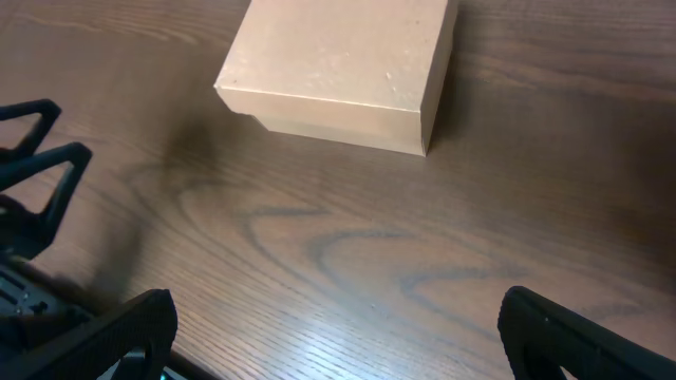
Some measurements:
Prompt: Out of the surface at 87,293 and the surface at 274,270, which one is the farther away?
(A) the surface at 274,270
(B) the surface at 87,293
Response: B

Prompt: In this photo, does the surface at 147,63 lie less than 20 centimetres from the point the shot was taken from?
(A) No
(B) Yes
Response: A

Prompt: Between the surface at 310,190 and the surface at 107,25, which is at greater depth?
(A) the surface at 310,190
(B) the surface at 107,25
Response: B

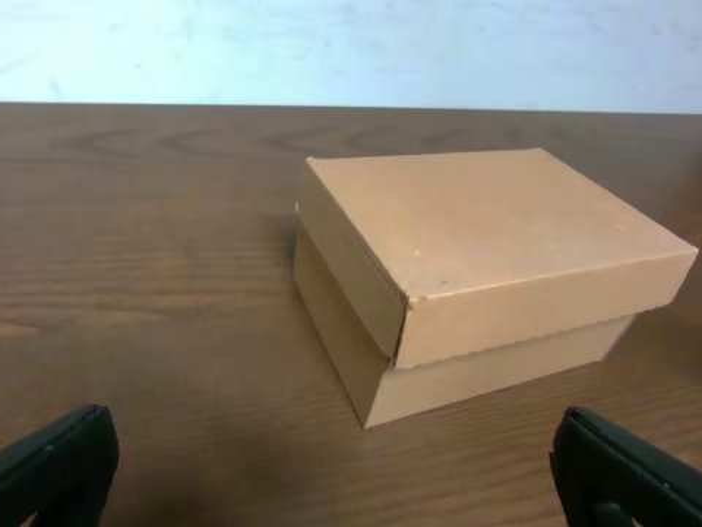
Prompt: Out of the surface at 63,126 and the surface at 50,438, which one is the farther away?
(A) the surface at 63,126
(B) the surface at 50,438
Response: A

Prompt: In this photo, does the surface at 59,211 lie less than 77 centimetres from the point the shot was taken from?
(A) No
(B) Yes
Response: B

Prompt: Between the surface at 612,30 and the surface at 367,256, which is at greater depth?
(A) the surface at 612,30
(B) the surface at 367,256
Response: A

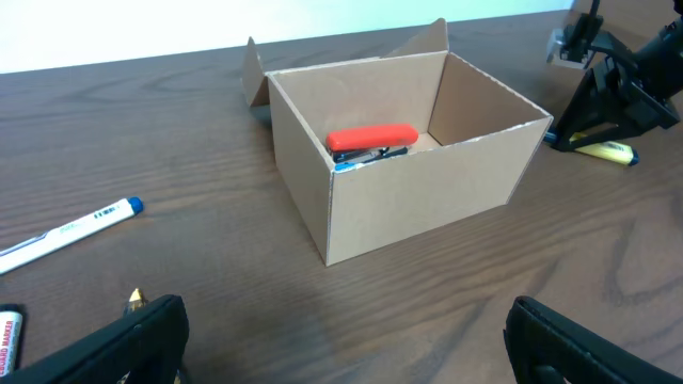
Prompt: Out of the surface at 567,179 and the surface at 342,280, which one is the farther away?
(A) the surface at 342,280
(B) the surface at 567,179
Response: B

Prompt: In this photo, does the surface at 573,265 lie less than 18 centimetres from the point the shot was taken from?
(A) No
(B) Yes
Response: A

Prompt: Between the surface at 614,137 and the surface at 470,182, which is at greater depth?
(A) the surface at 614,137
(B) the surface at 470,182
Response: A

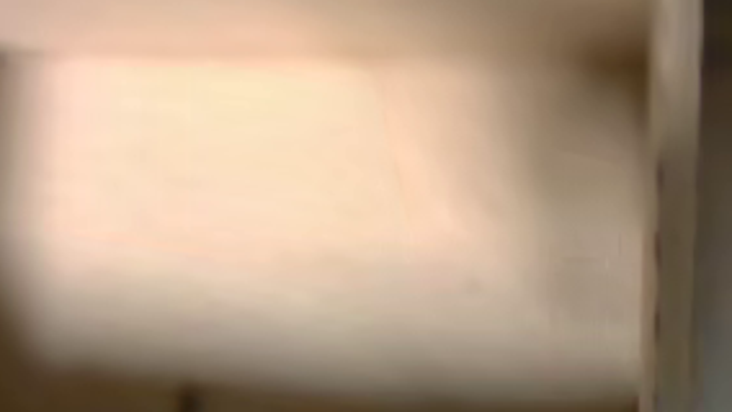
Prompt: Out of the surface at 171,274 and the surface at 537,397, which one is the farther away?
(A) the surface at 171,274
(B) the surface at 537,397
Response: A

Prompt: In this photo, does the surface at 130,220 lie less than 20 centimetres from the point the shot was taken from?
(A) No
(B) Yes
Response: A

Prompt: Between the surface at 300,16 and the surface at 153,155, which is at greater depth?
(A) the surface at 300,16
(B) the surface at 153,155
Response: B

